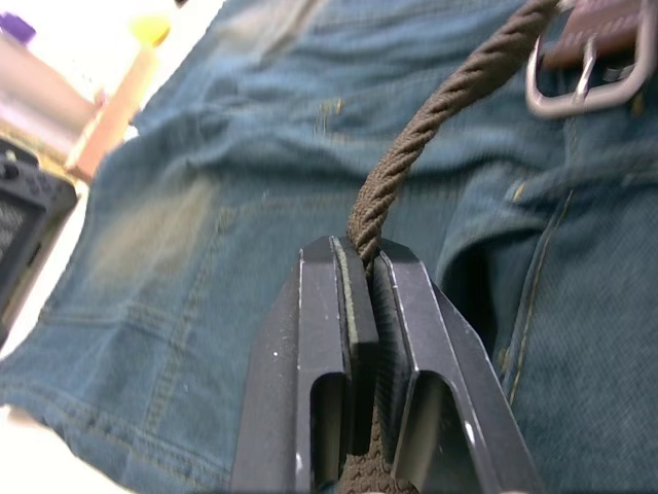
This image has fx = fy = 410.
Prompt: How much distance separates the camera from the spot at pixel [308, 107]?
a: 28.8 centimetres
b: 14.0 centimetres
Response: a

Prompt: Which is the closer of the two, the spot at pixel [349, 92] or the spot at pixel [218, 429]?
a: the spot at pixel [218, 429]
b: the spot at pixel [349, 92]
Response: a

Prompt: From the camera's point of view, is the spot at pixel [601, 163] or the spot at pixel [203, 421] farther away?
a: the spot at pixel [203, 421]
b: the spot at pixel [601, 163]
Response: a

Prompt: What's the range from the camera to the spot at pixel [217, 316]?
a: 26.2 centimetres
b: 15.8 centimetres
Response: a

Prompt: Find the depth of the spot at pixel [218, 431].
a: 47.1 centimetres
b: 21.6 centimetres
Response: b

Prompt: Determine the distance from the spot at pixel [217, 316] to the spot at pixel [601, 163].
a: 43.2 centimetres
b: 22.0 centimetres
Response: b

